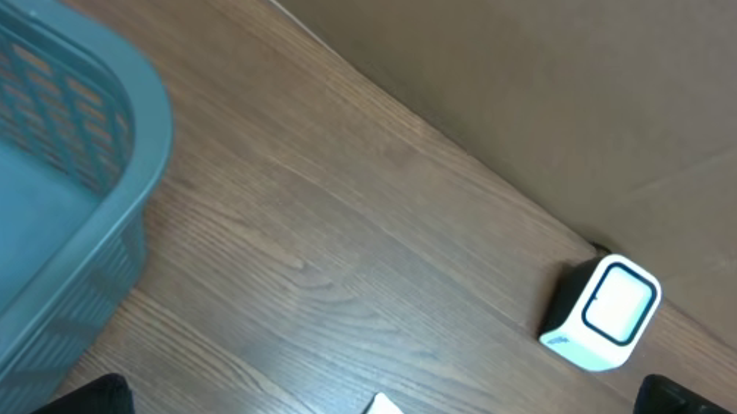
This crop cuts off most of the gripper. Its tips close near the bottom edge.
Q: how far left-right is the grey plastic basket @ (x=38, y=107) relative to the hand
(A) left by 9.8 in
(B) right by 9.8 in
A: A
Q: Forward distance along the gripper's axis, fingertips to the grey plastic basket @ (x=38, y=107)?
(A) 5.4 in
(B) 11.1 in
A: B
